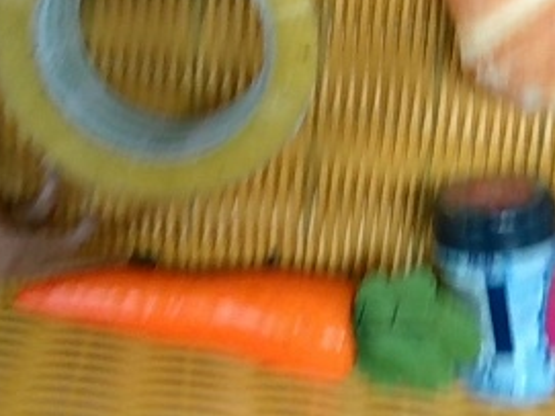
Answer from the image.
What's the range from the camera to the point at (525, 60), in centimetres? Looks like 26.2cm.
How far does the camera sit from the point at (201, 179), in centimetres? Somewhere near 28.3cm.
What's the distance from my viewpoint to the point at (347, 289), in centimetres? Roughly 32.2cm.
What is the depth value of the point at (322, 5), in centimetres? The depth is 30.5cm.
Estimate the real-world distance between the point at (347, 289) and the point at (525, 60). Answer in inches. About 4.6in.
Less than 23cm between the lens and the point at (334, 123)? no
